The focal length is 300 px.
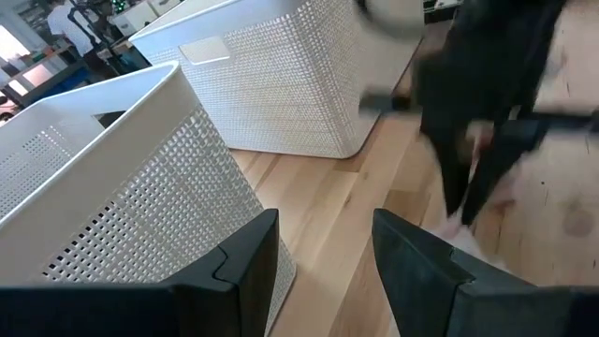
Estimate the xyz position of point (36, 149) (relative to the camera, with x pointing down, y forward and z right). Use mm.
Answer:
(-25, 340, -301)

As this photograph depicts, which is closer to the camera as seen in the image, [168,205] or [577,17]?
[168,205]

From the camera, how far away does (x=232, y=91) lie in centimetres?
37.7

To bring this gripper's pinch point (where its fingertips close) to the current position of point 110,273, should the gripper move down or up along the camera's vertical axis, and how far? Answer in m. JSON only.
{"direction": "down", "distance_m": 0.034}

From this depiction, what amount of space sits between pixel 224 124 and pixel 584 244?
1.381 ft

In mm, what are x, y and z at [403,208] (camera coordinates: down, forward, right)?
(37, 300, 101)

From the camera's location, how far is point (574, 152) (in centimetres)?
26.7

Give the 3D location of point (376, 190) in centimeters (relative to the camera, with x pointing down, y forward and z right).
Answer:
(2.1, 33.1, 8.2)

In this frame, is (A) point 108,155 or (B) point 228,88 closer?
(A) point 108,155

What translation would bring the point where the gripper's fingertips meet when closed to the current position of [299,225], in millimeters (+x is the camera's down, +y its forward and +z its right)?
(42, 232, -12)

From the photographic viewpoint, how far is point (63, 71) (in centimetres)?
348.1

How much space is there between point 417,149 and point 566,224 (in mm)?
152

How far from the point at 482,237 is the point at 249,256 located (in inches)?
9.62

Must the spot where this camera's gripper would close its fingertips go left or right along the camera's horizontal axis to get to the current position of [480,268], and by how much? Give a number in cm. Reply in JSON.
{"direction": "right", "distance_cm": 2.8}

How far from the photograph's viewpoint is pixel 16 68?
3316 millimetres

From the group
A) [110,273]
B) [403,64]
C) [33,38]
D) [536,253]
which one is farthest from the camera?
[33,38]

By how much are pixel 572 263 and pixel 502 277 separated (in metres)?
0.216

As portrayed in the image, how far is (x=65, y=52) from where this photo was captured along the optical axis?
3.555m

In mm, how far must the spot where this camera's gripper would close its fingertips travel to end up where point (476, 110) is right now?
103

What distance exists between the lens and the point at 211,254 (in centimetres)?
7.0

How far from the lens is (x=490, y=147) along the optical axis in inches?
7.60

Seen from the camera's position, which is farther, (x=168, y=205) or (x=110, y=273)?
(x=168, y=205)

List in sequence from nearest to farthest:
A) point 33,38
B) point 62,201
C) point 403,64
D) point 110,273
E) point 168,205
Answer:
1. point 62,201
2. point 110,273
3. point 168,205
4. point 403,64
5. point 33,38

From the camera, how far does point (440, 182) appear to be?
0.304m

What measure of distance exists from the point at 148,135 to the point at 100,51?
4.036 metres

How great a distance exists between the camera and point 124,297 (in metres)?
0.034

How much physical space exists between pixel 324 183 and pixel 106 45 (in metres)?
3.862
